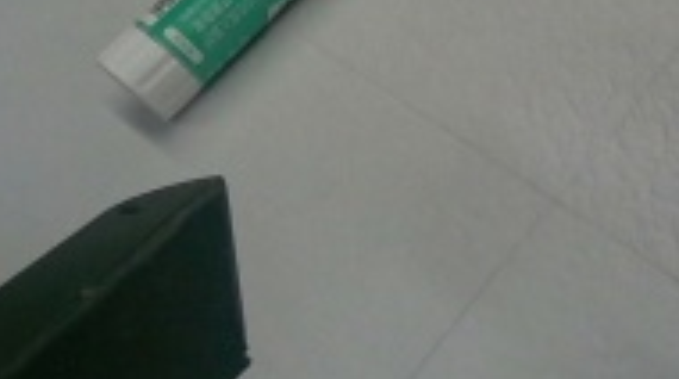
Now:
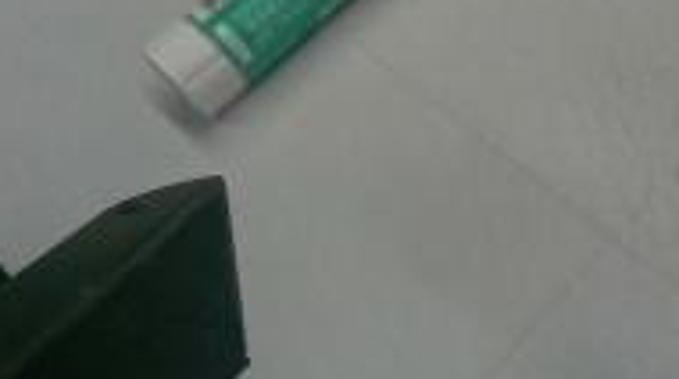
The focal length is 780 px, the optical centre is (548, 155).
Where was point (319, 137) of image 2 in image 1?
[273, 130]
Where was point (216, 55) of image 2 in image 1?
[166, 57]
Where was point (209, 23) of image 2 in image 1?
[157, 27]
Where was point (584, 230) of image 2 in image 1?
[528, 195]
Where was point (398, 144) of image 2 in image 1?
[348, 130]
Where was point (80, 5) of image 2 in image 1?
[45, 26]
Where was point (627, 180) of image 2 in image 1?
[569, 144]
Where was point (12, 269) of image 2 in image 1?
out of view
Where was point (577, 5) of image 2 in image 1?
out of view
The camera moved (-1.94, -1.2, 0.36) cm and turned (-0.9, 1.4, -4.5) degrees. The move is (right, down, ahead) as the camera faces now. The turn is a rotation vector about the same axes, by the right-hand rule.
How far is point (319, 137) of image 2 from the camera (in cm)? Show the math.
In image 1: (273, 130)
Lens distortion: small
Without the rotation = (273, 130) rotated by (0.9, -1.4, 4.5) degrees = (254, 95)
Parallax in x = 254 - 319 = -65 px
Pixels from centre = 254 - 548 = -294 px
Depth = (focal length * move right - pixels from centre * move ahead) / parallax = (780 * (-1.94) - (-294) * 0.36) / (-65) = (-1513.2 - (-105.84)) / (-65) = -1407.36 / (-65) = 21.7 cm
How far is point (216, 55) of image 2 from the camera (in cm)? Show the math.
In image 1: (166, 57)
Lens distortion: small
Without the rotation = (166, 57) rotated by (0.9, -1.4, 4.5) degrees = (151, 12)
Parallax in x = 151 - 216 = -65 px
Pixels from centre = 151 - 548 = -397 px
Depth = (focal length * move right - pixels from centre * move ahead) / parallax = (780 * (-1.94) - (-397) * 0.36) / (-65) = (-1513.2 - (-142.92)) / (-65) = -1370.28 / (-65) = 21.1 cm
